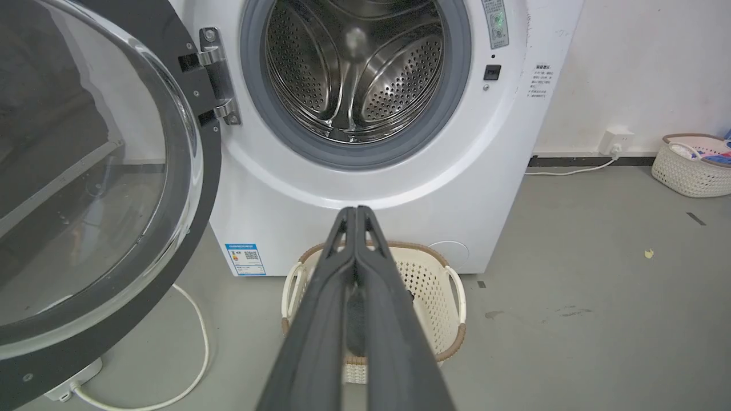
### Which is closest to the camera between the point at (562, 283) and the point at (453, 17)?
the point at (453, 17)

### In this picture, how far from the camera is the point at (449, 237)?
about 0.587 metres

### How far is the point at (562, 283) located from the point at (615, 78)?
about 0.755 metres

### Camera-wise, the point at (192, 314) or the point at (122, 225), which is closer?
the point at (122, 225)

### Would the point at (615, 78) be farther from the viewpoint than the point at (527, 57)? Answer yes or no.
yes

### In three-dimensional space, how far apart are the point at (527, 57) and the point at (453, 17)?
about 0.120 metres

